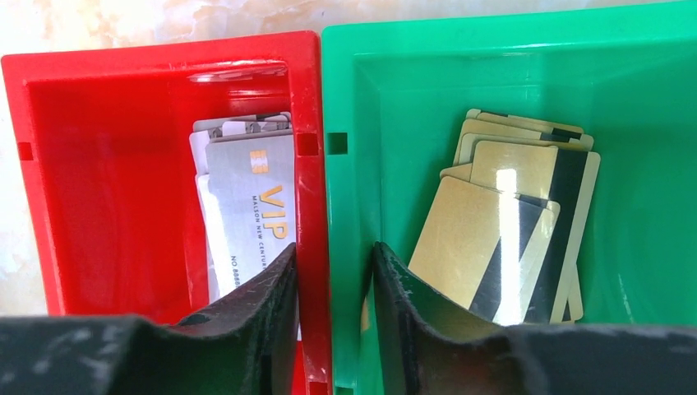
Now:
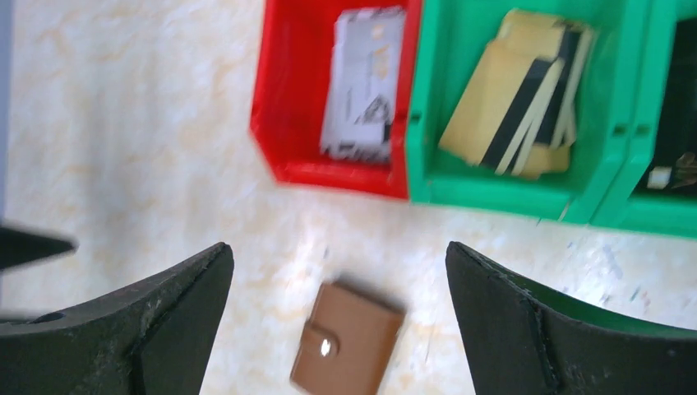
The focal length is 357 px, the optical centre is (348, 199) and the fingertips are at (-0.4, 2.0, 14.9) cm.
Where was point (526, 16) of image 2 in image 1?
[496, 126]
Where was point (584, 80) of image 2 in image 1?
[593, 233]
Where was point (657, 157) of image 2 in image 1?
out of view
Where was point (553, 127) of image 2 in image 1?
[551, 301]
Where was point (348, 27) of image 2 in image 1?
[212, 148]
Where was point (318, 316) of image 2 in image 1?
out of view
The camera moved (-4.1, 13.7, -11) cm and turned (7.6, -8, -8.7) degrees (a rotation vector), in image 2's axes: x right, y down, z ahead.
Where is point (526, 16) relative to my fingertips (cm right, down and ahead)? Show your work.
Same point in image 1: (496, 126)
Lens distortion: small
Without the rotation = (496, 126) rotated by (-7.6, 8, 8.7) degrees = (562, 199)
Disparity in y = 199 - 16 = 183 px
Pixels from centre = 199 - 199 = 0 px
Depth = (focal length · move down - pixels from centre · move ahead) / disparity = (357 · 13.7 - 0 · (-11)) / 183 = (4890.9 - 0) / 183 = 4890.9 / 183 = 26.7 cm
Right of the camera ≈ 13.5 cm
Down from the camera ≈ -13.9 cm
From the fingertips = (right, down, depth) - fingertips = (13.5, -13.9, 26.7) - (-0.4, 2.0, 14.9) = (13.9, -15.9, 11.8) cm
Between the fingers? no
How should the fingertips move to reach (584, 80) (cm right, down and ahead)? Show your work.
Same point in image 1: (593, 233)
Lens distortion: small
Without the rotation = (593, 233) rotated by (-7.6, 8, 8.7) degrees = (671, 336)
Disparity in y = 336 - 80 = 256 px
Pixels from centre = 336 - 199 = 137 px
Depth = (focal length · move down - pixels from centre · move ahead) / disparity = (357 · 13.7 - 137 · (-11)) / 256 = (4890.9 - (-1507)) / 256 = 6397.9 / 256 = 25.0 cm
Right of the camera ≈ 16.8 cm
Down from the camera ≈ -8.5 cm
From the fingertips = (right, down, depth) - fingertips = (16.8, -8.5, 25.0) - (-0.4, 2.0, 14.9) = (17.2, -10.5, 10.1) cm
Between the fingers? no
